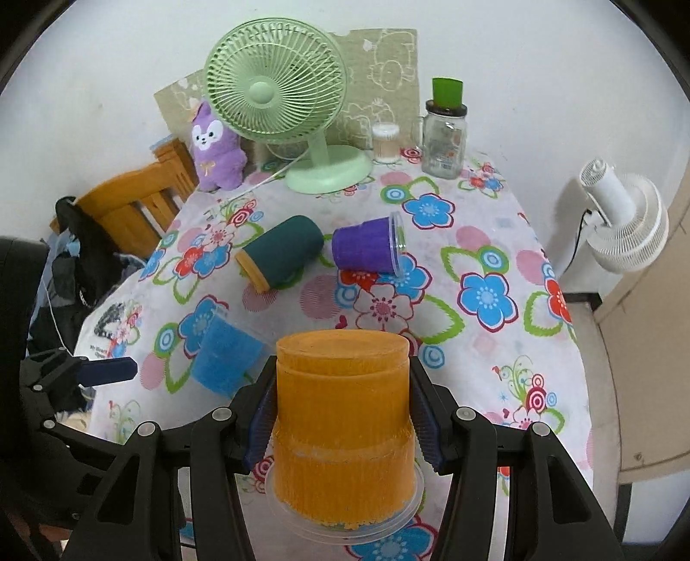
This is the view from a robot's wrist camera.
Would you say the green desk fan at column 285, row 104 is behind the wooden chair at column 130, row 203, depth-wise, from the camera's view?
No.

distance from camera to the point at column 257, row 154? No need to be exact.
57 centimeters.

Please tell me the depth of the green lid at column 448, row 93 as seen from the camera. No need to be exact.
31 centimeters.

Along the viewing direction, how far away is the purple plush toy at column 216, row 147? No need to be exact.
45 centimeters.

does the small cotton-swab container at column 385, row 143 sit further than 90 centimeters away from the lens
No.

